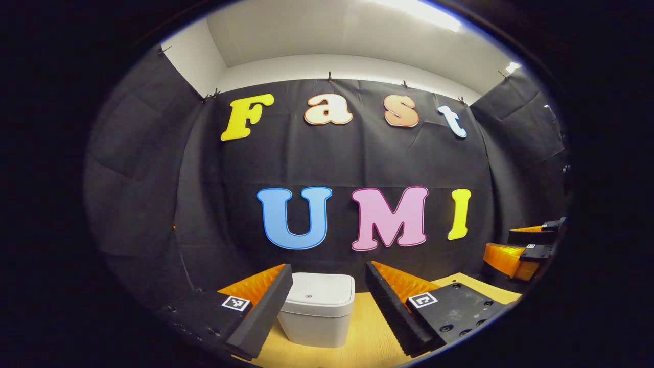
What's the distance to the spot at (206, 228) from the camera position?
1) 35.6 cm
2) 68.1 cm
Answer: 2
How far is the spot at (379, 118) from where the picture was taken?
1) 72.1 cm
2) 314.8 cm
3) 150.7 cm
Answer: 1
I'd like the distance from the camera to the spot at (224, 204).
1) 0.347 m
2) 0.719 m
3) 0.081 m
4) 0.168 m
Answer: 2
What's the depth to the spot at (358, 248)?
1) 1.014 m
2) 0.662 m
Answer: 2
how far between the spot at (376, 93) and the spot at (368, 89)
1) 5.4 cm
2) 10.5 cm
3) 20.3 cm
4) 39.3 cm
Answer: 1
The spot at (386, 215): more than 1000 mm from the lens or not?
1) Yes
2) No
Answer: 2
